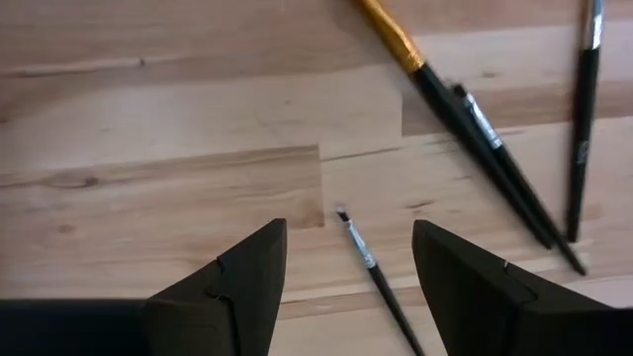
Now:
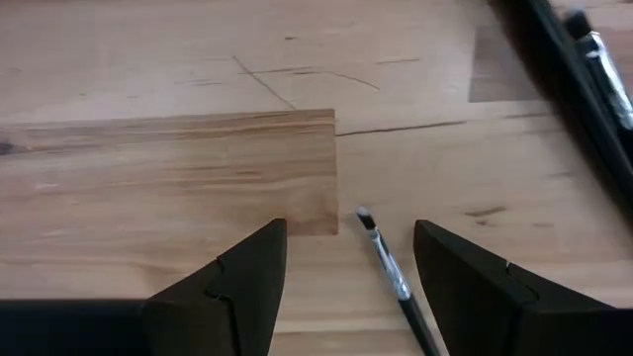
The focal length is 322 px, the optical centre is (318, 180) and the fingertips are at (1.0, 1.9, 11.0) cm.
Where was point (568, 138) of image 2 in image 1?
[464, 155]
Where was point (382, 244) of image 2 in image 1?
[354, 231]
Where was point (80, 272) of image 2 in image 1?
[137, 267]
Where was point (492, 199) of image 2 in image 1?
[422, 196]
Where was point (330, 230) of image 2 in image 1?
[319, 224]
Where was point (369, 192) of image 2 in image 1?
[344, 196]
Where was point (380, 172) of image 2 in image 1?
[350, 183]
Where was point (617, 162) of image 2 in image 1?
[492, 168]
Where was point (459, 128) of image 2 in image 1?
[397, 152]
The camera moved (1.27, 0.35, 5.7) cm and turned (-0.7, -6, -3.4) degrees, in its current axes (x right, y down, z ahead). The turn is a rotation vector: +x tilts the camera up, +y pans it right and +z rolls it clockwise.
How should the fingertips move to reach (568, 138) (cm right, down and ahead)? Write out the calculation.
Same point in image 1: (464, 155)
Lens distortion: small
With the camera's turn undone = (464, 155) rotated by (0.7, 6, 3.4) degrees = (508, 160)
Shift in x = 508 − 568 = -60 px
Pixels from centre = 508 − 318 = 190 px
Depth = (focal length × move right − pixels from centre × move ahead) / shift = (322 × 1.27 − 190 × 5.7) / (-60) = (408.94 − 1083) / (-60) = -674.06 / (-60) = 11.2 cm
Right of the camera = (x − centre x) × depth / focal length = (568 − 318) × 11.2 / 322 = 8.7 cm
Down from the camera = (y − centre y) × depth / focal length = (138 − 180) × 11.2 / 322 = -1.5 cm
Offset = (right, down, depth) − fingertips = (8.7, -1.5, 11.2) − (1.0, 1.9, 11.0) = (7.7, -3.4, 0.2) cm
Between the fingers? no
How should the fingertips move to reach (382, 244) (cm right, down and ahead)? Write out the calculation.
Same point in image 1: (354, 231)
Lens distortion: small, but the shift is too small to rely on once the turn is undone
Depth by eye ≈ 12.5 cm
Right of the camera = (x − centre x) × depth / focal length = (382 − 318) × 12.5 / 322 = 2.5 cm
Down from the camera = (y − centre y) × depth / focal length = (244 − 180) × 12.5 / 322 = 2.5 cm
Offset = (right, down, depth) − fingertips = (2.5, 2.5, 12.5) − (1.0, 1.9, 11.0) = (1.5, 0.6, 1.5) cm
Between the fingers? maybe
